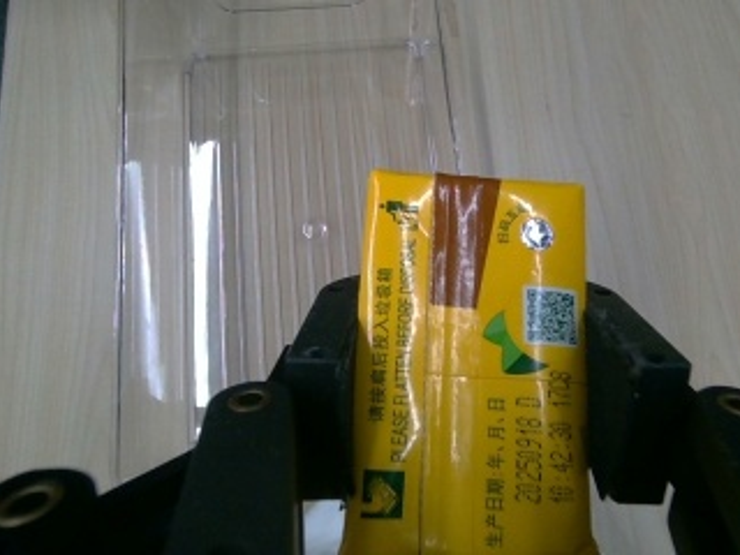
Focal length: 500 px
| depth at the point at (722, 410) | 59 mm |
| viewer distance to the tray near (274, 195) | 312 mm |
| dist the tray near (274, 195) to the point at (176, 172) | 61 mm |
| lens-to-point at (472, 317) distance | 73 mm |
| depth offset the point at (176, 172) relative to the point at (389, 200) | 238 mm |
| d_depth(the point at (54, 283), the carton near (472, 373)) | 232 mm |
